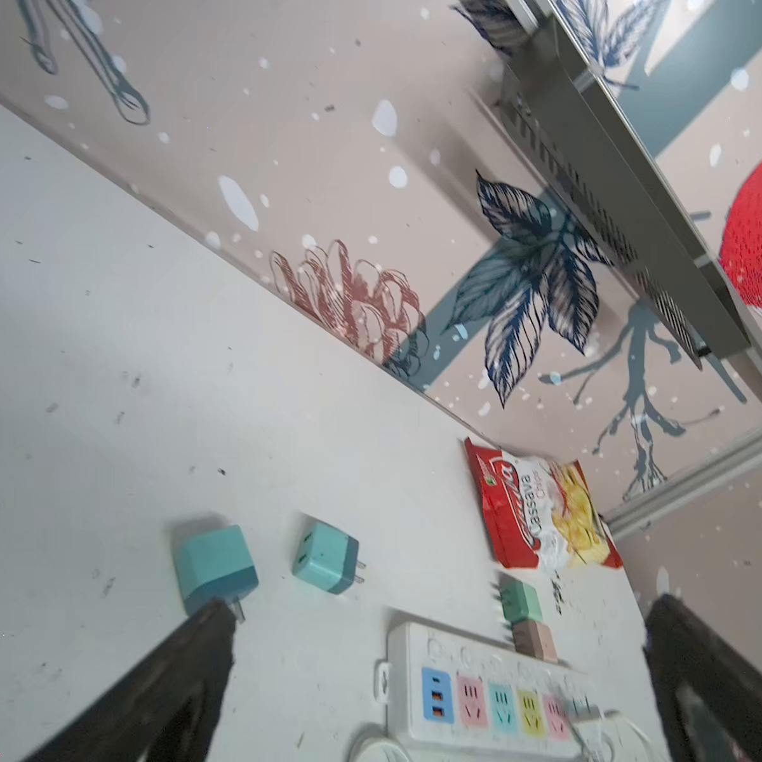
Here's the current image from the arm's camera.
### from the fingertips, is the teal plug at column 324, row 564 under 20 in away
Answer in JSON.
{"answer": true}

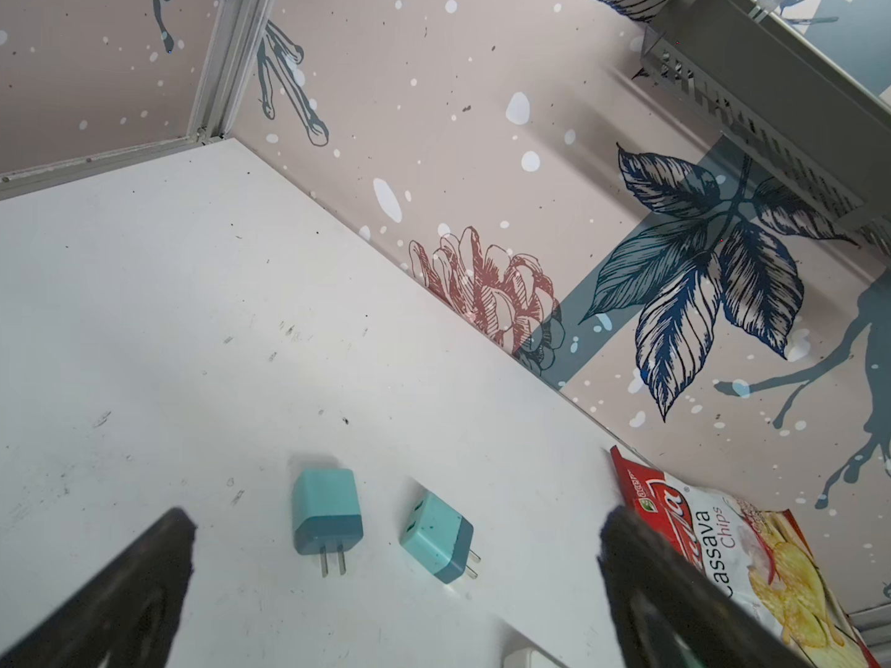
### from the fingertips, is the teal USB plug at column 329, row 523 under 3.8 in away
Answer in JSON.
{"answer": false}

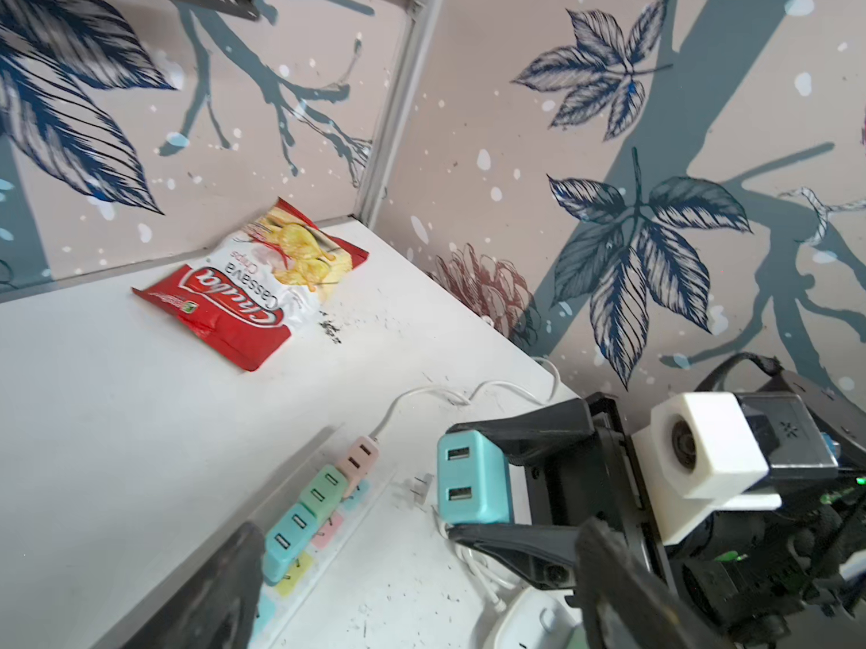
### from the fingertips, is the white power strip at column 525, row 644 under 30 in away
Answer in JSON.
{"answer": true}

